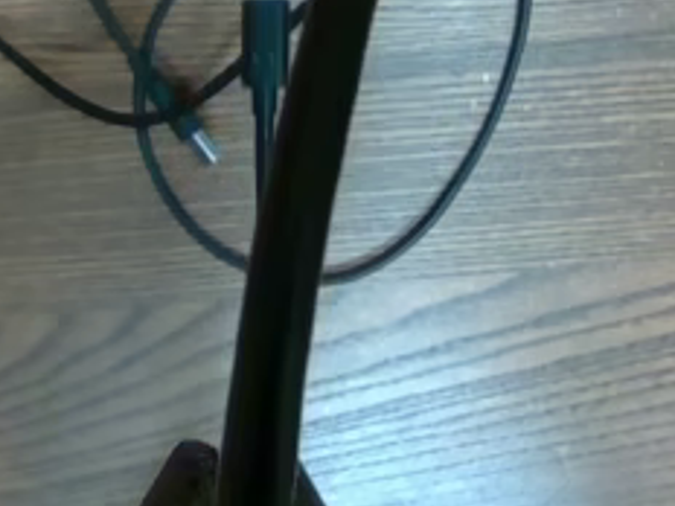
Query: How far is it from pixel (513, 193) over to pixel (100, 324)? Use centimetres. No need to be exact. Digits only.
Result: 17
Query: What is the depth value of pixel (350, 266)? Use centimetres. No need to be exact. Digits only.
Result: 38
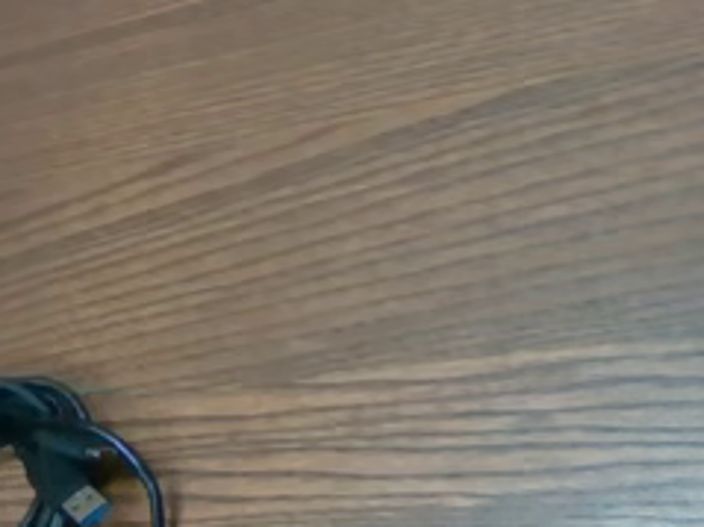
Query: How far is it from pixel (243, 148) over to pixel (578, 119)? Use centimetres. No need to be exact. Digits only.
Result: 15
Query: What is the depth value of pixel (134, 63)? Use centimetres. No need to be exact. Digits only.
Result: 49
